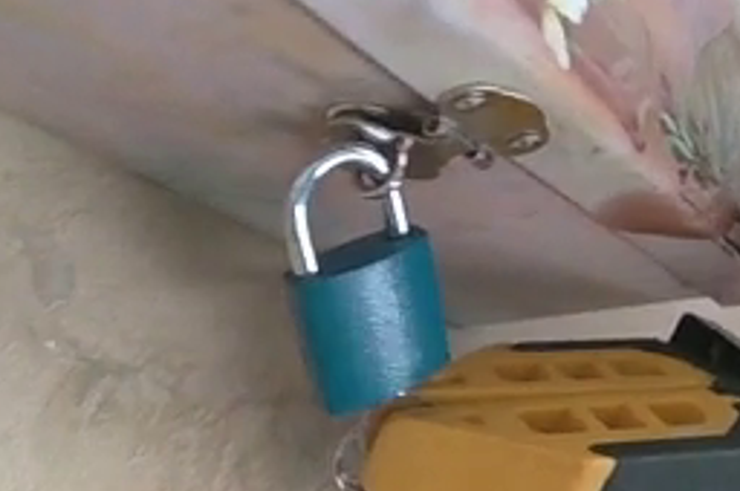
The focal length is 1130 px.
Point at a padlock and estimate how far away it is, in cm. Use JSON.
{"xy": [362, 296], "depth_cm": 17.7}
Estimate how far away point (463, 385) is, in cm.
20.3
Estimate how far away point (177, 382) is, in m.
0.21
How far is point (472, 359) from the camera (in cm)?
21.5
